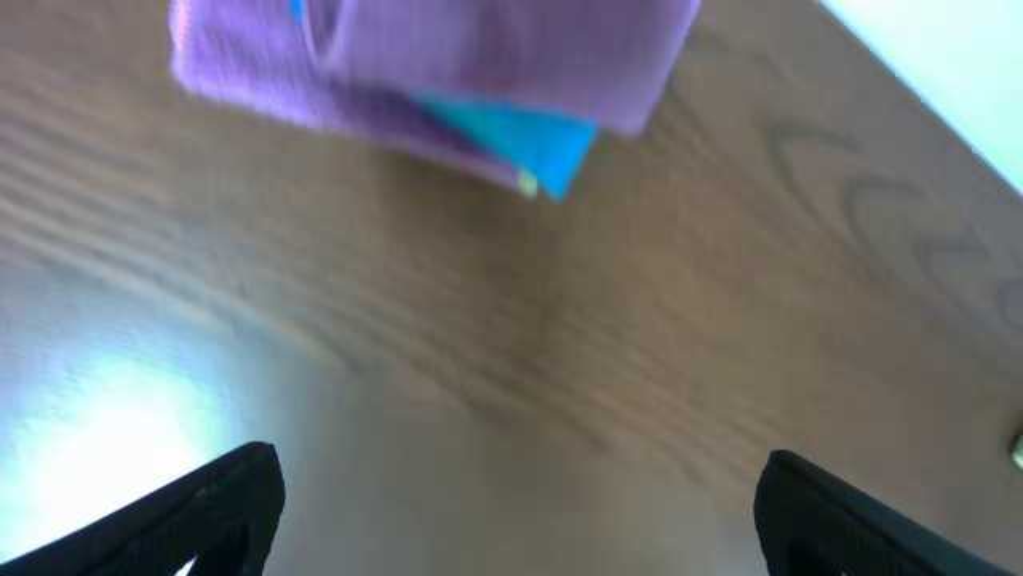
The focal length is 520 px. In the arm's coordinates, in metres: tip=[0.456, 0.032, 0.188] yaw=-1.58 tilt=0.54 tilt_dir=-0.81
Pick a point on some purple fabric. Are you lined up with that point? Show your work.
Purple fabric: pixel (563, 56)
Where the gripper would land: (365, 321)
Offset right in the image ≈ 0.056 m
Offset up in the image ≈ 0.109 m
Image right, in the arm's axes = (cos(yaw), sin(yaw)) = (cos(-1.58), sin(-1.58)) = (-0.009, -1.000)
Image up, in the arm's axes = (-sin(yaw), cos(yaw)) = (1.000, -0.009)
Move = offset right · image right + offset up · image up = 0.056 · (-0.009, -1.000) + 0.109 · (1.000, -0.009) = (0.108, -0.057) m
New position = tip + move = (0.456, 0.032) + (0.108, -0.057) = (0.564, -0.025) m
Distance to move = √(0.108² + (-0.057)²) = 0.122 m
Lined up (within 0.02 m)? 0.122 ≥ 0.02, so no
